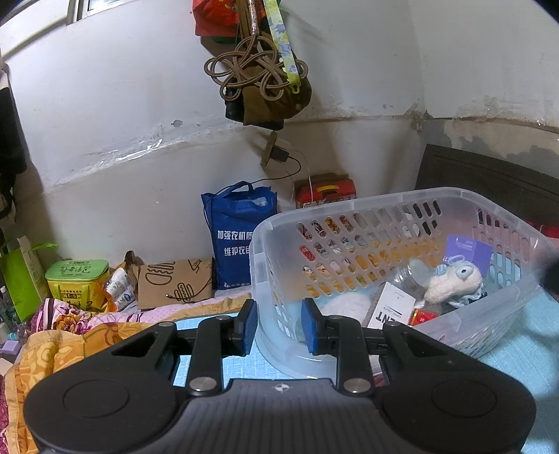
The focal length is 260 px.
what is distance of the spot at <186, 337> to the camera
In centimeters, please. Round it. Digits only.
9

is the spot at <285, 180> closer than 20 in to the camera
Nope.

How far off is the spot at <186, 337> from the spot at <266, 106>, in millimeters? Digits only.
712

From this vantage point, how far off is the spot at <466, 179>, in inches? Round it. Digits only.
35

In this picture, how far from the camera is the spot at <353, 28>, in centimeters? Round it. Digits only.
80

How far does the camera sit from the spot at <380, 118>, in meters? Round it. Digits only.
1.00

